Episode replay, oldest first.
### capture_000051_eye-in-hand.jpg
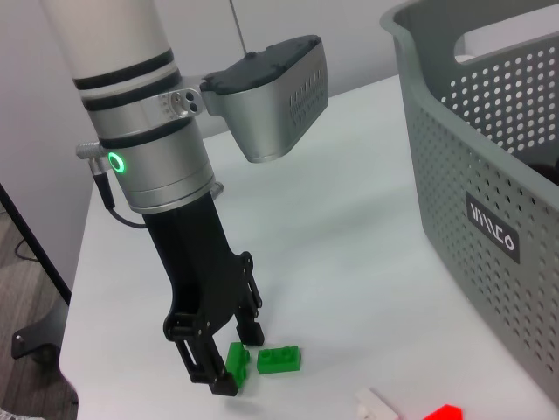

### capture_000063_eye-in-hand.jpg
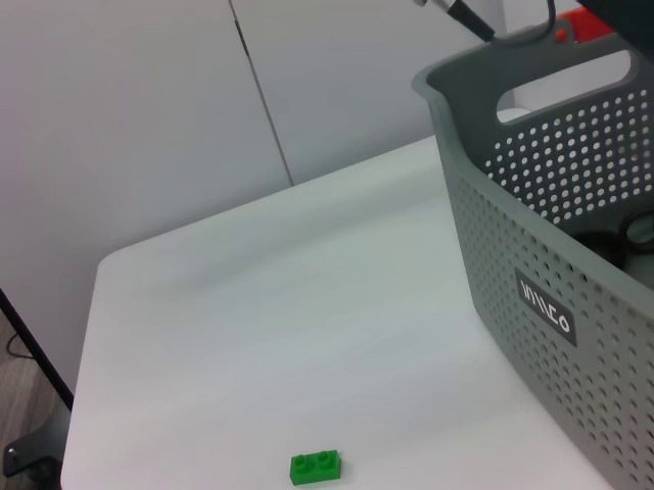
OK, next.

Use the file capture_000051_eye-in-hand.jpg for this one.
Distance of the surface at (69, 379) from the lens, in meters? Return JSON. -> {"estimate_m": 0.444}
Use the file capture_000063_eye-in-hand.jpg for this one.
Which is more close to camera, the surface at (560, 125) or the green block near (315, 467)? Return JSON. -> {"estimate": "green block near (315, 467)"}
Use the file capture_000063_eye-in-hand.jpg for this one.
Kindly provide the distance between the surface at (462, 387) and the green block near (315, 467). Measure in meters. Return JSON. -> {"estimate_m": 0.115}
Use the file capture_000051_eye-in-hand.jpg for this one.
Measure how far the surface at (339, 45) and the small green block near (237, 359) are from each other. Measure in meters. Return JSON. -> {"estimate_m": 0.547}
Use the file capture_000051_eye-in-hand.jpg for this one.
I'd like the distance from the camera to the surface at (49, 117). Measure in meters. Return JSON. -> {"estimate_m": 0.749}
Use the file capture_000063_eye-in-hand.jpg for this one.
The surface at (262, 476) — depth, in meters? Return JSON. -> {"estimate_m": 0.416}
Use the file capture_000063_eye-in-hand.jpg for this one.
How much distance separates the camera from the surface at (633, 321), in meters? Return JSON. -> {"estimate_m": 0.249}
